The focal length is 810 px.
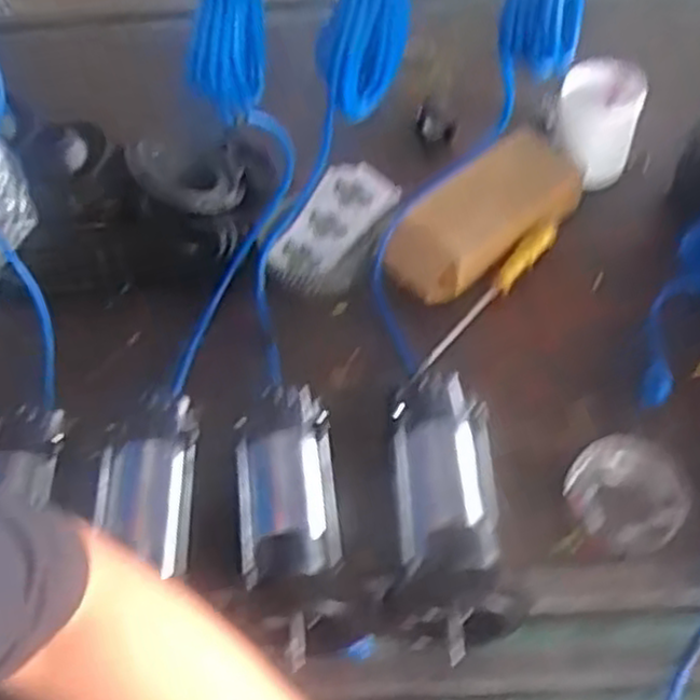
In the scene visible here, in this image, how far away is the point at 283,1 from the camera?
4.185 feet

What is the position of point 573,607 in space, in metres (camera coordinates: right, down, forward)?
(0.196, 0.227, 0.690)

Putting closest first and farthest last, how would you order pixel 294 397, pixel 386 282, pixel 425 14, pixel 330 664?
pixel 330 664 < pixel 294 397 < pixel 386 282 < pixel 425 14

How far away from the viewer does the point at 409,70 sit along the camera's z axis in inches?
48.63

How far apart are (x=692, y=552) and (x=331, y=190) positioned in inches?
21.60

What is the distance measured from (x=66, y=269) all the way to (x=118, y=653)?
67.7 cm

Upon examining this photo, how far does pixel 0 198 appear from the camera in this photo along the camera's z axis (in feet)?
2.967

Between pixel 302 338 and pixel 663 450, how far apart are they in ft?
1.304

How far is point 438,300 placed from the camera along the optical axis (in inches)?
34.79

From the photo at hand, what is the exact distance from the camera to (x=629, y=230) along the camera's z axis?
37.41 inches

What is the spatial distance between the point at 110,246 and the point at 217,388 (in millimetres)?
278

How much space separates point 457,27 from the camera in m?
1.224

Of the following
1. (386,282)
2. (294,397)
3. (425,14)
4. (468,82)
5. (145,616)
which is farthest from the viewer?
(425,14)

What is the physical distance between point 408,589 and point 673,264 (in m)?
0.503

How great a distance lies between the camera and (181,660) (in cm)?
41.0

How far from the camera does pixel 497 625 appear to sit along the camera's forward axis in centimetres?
64.4

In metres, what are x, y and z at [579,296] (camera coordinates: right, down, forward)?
(0.242, -0.054, 0.868)

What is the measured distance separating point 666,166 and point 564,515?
44.1 cm

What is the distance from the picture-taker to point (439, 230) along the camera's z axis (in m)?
0.987

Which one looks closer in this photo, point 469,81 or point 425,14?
point 469,81

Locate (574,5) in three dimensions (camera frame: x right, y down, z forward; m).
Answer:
(0.171, -0.259, 0.652)

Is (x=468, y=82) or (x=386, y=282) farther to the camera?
(x=468, y=82)

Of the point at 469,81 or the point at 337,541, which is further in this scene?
the point at 469,81
